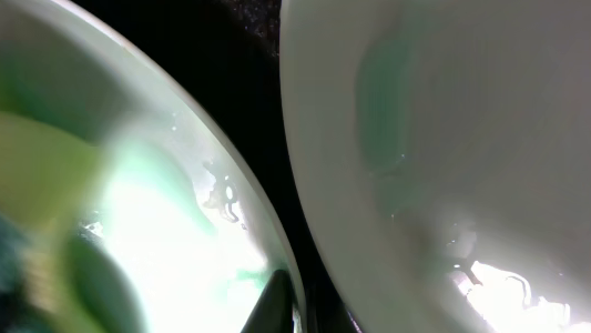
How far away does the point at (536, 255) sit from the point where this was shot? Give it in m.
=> The camera is 0.082m from the point at (536, 255).
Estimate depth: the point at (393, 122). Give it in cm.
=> It's about 7.9cm away.
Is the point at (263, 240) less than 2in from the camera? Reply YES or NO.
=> NO
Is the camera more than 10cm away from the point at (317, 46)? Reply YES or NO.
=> NO
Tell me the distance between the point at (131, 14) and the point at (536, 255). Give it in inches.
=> approx 4.3in
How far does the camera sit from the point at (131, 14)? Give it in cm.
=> The point at (131, 14) sits about 8.5cm away.
